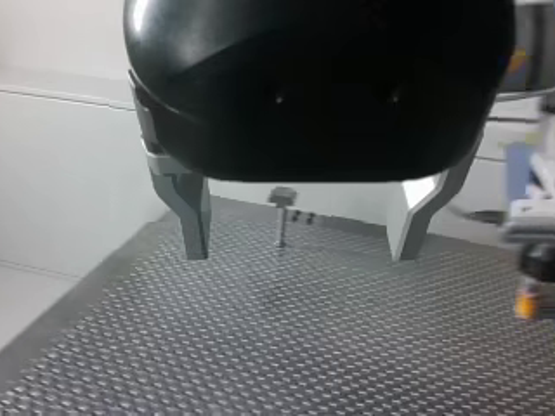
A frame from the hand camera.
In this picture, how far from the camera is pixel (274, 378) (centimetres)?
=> 63.3 centimetres
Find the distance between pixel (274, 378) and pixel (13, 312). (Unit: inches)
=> 58.0 inches
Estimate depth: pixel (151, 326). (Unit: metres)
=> 0.699 metres
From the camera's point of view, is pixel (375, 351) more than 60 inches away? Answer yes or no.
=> No
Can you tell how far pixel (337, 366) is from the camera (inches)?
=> 26.2 inches
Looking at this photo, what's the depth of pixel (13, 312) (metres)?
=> 1.784 metres
